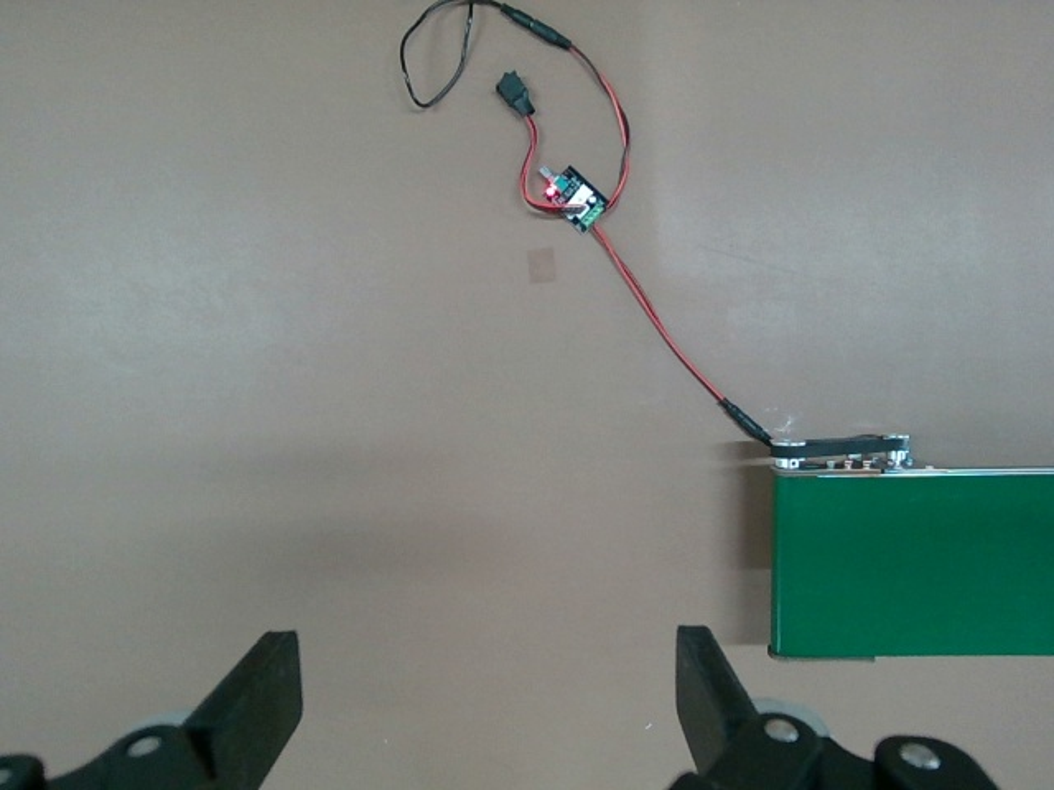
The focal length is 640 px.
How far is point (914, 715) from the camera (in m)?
0.585
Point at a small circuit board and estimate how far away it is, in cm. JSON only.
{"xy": [568, 190], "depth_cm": 54.8}
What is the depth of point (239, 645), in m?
0.603
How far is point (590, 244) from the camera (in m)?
0.560
